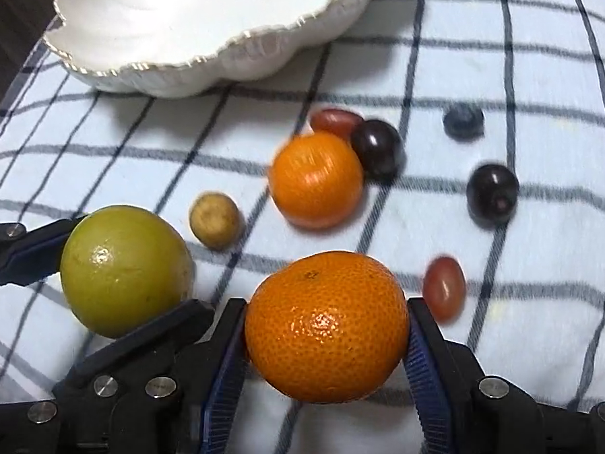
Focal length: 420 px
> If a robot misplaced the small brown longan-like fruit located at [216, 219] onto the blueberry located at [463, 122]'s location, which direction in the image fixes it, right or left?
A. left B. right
A.
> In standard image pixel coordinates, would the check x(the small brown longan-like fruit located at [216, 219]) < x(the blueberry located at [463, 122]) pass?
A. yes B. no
A.
